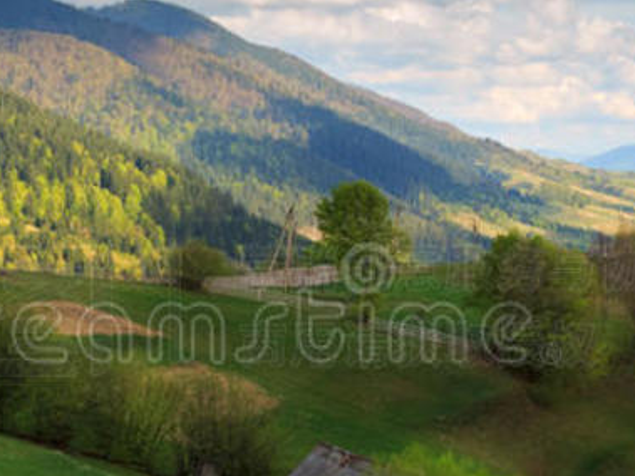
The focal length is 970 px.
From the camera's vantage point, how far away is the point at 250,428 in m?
64.1

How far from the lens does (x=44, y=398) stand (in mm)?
60664

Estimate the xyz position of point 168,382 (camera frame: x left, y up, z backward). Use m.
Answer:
(10.15, -9.87, -64.19)

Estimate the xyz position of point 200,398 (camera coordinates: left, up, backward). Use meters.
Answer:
(7.92, -10.79, -63.70)

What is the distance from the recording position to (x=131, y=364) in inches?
2563

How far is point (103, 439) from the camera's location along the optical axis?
6213 centimetres

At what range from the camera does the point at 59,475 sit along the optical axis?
49.8 m

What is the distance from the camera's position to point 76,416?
62.0 metres

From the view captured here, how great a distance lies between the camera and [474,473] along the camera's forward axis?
47388 millimetres

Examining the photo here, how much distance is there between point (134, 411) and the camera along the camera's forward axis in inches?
2432

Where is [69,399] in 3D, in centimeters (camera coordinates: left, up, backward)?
(1616, -1056, -6105)

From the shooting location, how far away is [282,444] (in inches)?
2862
